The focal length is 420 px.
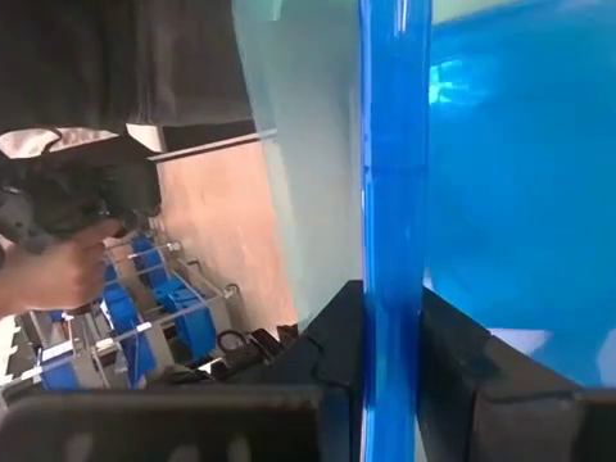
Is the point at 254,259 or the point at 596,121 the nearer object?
the point at 596,121

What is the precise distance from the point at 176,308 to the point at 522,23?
3603 millimetres

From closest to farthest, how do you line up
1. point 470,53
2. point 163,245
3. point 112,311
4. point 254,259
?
1. point 470,53
2. point 254,259
3. point 112,311
4. point 163,245

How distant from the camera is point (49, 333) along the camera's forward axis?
11.367ft

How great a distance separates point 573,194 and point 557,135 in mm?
22

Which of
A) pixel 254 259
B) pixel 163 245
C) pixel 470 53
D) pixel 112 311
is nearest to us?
pixel 470 53

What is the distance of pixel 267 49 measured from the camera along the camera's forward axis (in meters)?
0.20

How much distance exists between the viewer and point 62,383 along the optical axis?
2.97 metres

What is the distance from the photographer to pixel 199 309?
3.38 m

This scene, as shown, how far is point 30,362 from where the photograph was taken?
10.456 ft

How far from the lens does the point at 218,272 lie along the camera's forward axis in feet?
11.64

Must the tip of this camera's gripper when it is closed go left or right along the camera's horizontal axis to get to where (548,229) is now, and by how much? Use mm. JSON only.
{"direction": "right", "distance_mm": 68}

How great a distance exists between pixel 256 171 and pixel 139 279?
7.511ft

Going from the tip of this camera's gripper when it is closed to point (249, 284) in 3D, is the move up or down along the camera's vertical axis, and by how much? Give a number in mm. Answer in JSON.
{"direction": "down", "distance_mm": 358}

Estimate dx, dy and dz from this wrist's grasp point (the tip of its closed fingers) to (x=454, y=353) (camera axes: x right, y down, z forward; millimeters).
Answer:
(2, 2, -43)

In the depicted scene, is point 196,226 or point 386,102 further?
point 196,226

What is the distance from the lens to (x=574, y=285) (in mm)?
144

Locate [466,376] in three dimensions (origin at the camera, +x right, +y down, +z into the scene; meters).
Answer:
(0.024, 0.022, 0.060)

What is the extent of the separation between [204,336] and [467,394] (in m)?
3.53

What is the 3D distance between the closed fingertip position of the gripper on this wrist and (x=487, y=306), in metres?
0.08

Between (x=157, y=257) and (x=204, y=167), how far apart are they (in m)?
1.69

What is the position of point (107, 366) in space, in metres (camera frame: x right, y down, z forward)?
(-1.487, 1.013, 3.243)

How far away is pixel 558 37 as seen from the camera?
0.424ft

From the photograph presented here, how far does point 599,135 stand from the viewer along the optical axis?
0.416 ft

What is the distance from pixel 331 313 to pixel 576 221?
4.35 inches

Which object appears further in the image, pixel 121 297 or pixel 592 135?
pixel 121 297

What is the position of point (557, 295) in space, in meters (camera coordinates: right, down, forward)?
(0.095, 0.025, 0.149)
